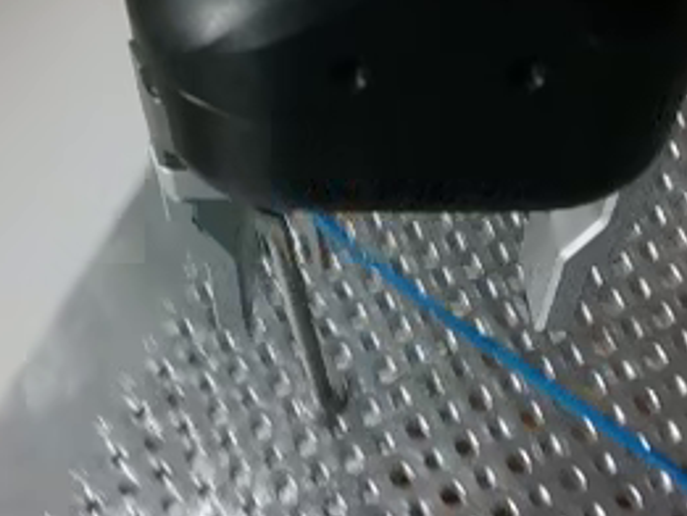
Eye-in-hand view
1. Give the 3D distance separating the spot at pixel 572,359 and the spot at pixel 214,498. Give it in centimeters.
15.5
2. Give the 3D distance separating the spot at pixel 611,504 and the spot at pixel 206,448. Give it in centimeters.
15.7
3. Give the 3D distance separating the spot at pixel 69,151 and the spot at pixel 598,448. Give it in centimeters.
30.2
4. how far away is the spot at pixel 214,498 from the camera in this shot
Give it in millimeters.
312
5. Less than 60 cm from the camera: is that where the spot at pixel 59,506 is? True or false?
true
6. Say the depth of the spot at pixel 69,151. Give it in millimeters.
428
